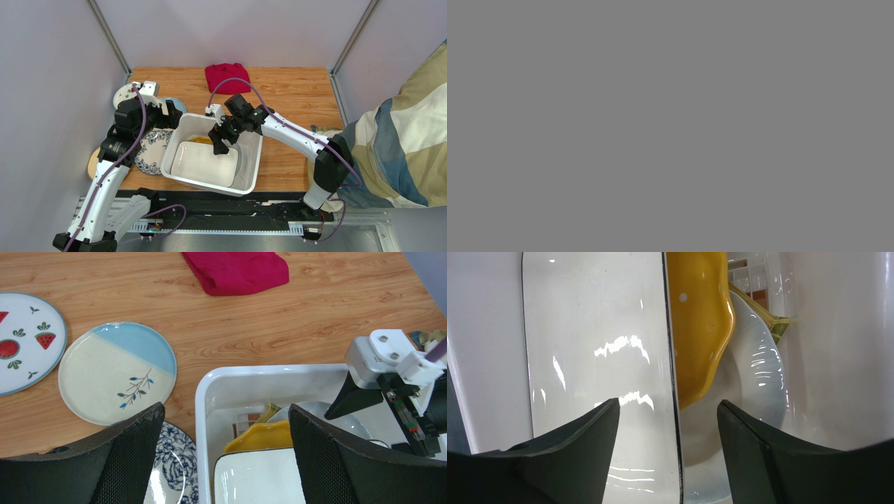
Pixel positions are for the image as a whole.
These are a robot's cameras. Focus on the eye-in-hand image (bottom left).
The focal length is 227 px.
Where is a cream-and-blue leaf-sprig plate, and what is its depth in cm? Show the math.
Pixel: (116, 371)
Edges: (61, 394), (171, 347)
Apparent size = sqrt((171 - 61)^2 + (394 - 347)^2) = 120 px
Actual size ≈ 21.0 cm
Distance from the camera = focal length * actual size / apparent size = 227 * 21.0 / 120 = 39.7 cm
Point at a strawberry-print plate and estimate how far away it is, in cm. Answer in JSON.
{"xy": [26, 341], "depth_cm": 41.7}
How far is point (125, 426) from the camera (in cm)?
10.1
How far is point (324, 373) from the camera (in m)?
0.317
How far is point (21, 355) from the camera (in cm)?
40.8
